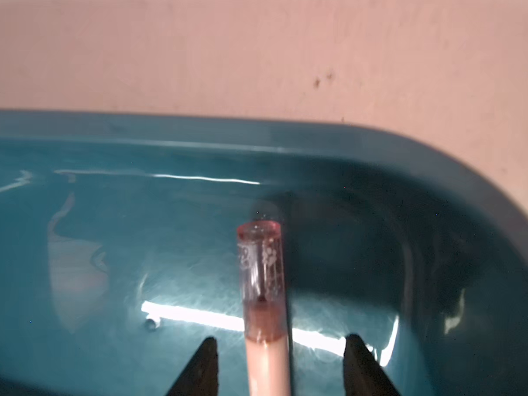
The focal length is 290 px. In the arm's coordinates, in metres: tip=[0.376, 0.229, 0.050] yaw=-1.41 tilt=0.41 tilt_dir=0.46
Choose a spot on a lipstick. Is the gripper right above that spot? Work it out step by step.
Lipstick: at (263, 282)
Spot straight below the gripper: (300, 305)
Offset right in the image ~ -0.013 m
Offset up in the image ~ 0.013 m
Image right, in the arm's axes = (cos(yaw), sin(yaw)) = (cos(-1.41), sin(-1.41)) = (0.160, -0.987)
Image up, in the arm's axes = (-sin(yaw), cos(yaw)) = (0.987, 0.160)
Move = offset right * image right + offset up * image up = -0.013 * (0.160, -0.987) + 0.013 * (0.987, 0.160) = (0.011, 0.015) m
New position = tip + move = (0.376, 0.229) + (0.011, 0.015) = (0.387, 0.244) m
Length of the move = sqrt(0.011**2 + 0.015**2) = 0.019 m
Lined up (within 0.02 m)? 0.019 < 0.02, so yes
